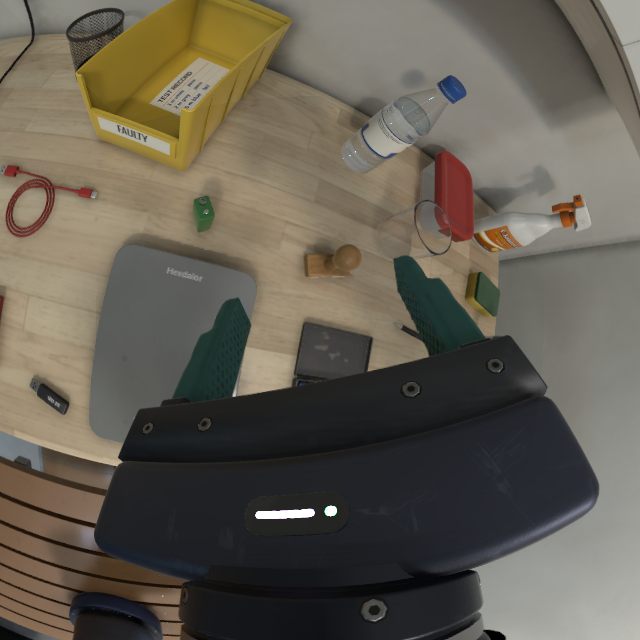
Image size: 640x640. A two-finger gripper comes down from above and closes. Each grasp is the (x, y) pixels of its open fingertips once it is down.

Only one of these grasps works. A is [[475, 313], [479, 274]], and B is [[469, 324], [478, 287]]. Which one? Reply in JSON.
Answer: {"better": "A", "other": "finger_hits_object"}

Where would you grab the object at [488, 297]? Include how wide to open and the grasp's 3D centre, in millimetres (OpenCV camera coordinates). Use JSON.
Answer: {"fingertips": [[469, 267], [470, 310]], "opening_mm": 89, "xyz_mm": [306, -64, 524]}

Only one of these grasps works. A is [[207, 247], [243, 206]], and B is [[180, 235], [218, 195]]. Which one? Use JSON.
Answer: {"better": "B", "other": "slips"}

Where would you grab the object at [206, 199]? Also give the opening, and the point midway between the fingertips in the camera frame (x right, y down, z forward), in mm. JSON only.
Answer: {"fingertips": [[185, 222], [218, 212]], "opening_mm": 40, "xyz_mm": [-133, -116, 289]}

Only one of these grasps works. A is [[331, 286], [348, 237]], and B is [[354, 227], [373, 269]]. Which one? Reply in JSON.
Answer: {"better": "A", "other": "misses"}

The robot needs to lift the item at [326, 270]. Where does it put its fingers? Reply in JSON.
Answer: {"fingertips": [[339, 240], [342, 282]]}

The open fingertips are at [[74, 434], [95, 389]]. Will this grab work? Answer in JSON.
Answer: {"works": false, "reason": "misses"}

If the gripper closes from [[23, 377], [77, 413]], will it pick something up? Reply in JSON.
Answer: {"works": true}

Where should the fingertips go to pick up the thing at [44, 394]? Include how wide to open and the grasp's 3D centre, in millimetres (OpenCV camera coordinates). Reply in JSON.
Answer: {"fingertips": [[46, 412], [55, 380]], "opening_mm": 44, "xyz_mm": [-309, 88, 215]}

